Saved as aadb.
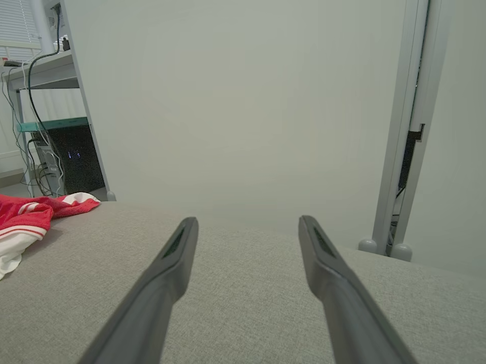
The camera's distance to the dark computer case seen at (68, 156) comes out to 170.2 cm.
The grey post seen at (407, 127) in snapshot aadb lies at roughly 48.1 cm from the camera.
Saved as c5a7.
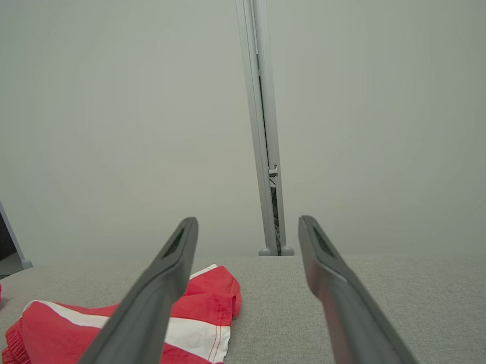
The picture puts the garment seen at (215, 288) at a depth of 33.5 cm.
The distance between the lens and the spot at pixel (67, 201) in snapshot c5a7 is 84.3 cm.
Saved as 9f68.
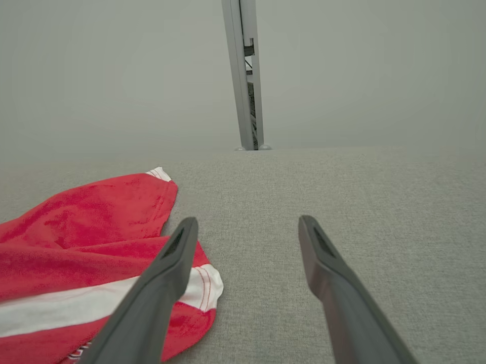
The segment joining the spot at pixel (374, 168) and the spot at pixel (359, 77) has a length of 36.1 cm.
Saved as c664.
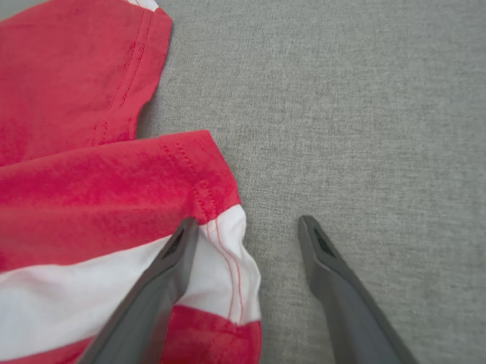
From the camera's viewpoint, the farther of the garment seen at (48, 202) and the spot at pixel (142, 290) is the garment seen at (48, 202).
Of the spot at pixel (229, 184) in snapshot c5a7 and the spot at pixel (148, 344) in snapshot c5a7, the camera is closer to the spot at pixel (148, 344) in snapshot c5a7.
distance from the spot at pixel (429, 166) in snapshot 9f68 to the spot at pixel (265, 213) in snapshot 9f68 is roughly 23.7 cm
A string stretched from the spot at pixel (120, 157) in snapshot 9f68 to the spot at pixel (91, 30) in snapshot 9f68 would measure 33.2 cm.
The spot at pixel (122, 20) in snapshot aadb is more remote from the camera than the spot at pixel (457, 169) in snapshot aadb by 26.7 cm.
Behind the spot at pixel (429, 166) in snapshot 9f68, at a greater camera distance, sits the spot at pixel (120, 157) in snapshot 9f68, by 45.8 cm.
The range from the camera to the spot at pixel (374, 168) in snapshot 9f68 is 33.4 cm.
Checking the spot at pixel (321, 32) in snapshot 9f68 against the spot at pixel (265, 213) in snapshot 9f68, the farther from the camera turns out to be the spot at pixel (321, 32) in snapshot 9f68.
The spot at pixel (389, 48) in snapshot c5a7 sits 60.3 cm from the camera.
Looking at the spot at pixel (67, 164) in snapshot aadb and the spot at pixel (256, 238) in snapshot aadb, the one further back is the spot at pixel (67, 164) in snapshot aadb.
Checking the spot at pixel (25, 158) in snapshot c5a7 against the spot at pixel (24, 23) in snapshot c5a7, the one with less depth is the spot at pixel (24, 23) in snapshot c5a7.
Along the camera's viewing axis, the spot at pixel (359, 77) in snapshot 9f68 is 59.7 cm out.
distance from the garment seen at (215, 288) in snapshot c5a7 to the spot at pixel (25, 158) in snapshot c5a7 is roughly 87.9 cm
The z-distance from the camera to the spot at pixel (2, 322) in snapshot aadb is 21.1 cm.
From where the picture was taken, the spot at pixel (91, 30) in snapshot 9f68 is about 59.6 cm away.
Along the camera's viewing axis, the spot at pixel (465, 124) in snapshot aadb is 43.5 cm out.
